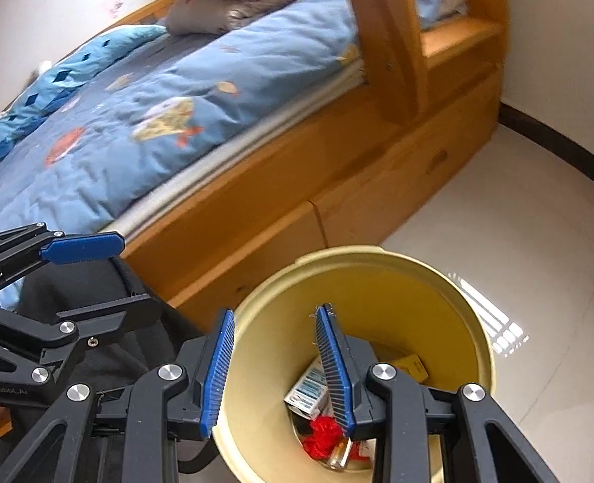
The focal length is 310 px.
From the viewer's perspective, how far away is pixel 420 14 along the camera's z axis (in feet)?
1.245

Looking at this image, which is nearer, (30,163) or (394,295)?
(394,295)

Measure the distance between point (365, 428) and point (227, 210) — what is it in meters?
0.344

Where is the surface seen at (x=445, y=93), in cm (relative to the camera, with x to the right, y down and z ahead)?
(29.5, -28.4, 49.9)

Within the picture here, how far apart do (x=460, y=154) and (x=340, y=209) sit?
0.420 m

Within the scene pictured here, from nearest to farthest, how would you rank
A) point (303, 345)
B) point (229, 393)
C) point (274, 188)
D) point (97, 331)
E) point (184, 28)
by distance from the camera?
point (97, 331) < point (229, 393) < point (274, 188) < point (303, 345) < point (184, 28)

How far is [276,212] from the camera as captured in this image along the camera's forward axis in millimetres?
432

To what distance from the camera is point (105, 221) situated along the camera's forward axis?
1.078 feet

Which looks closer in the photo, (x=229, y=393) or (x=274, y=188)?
(x=229, y=393)

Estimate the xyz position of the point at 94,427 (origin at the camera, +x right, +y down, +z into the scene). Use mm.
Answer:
(-53, 50, 57)

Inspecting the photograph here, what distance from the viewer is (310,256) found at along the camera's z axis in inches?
13.55

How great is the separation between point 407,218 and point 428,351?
0.343 m

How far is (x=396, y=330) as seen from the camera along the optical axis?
42.5 centimetres

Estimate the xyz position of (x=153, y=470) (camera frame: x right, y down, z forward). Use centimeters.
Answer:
(-2.7, 4.6, 4.4)

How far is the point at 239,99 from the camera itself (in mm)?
355

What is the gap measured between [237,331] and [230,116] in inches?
10.10

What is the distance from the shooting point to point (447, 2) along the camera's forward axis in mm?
409

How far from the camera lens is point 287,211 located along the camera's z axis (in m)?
0.443

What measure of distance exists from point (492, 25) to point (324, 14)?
0.339 m

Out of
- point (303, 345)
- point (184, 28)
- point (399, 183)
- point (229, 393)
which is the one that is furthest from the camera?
point (184, 28)

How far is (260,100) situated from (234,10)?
427 mm

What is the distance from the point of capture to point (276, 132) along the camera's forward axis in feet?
1.253

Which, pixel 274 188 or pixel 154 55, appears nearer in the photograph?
pixel 274 188
